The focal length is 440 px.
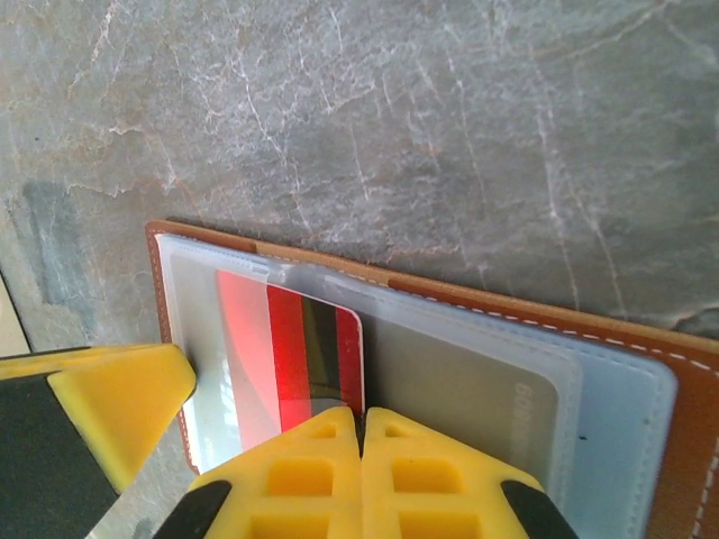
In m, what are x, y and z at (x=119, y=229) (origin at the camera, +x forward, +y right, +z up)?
(0.174, -0.097, 0.014)

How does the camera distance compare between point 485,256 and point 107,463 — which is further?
point 107,463

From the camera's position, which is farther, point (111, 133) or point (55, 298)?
point (55, 298)

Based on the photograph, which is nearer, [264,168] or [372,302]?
[372,302]

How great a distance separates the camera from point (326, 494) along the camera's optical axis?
0.070 metres

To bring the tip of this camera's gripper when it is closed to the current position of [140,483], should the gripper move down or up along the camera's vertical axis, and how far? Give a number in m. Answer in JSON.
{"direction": "down", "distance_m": 0.092}

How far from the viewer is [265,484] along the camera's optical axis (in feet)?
0.216

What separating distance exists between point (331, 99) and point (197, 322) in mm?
82

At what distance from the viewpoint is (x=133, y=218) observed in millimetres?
163

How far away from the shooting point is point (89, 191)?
0.182 meters

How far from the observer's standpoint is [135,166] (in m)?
0.151

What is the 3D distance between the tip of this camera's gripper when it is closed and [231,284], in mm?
52

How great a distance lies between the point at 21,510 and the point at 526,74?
13.8cm

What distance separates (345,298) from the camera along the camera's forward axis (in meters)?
0.093

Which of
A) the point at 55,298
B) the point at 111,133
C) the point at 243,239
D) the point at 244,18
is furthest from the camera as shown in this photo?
the point at 55,298

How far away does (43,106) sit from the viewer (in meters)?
0.188

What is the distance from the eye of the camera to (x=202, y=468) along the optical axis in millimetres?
161

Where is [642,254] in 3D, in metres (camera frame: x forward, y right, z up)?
(0.063, 0.040, 0.002)

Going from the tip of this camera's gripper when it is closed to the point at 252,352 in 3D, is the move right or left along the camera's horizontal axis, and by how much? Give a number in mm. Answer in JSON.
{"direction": "left", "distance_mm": 30}

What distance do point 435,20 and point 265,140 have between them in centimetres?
5.0

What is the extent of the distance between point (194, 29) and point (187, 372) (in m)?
0.100

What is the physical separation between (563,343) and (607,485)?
0.076ft

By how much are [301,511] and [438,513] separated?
0.018 metres

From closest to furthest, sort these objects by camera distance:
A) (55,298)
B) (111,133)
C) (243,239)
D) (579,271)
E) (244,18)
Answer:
(579,271) → (244,18) → (243,239) → (111,133) → (55,298)

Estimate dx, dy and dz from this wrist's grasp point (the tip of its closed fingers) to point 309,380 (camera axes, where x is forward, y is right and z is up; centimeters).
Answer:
(1.0, -1.3, 0.8)

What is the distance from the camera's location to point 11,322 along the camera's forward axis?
0.329 m

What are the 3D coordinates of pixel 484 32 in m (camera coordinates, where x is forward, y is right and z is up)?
(0.068, 0.019, 0.036)
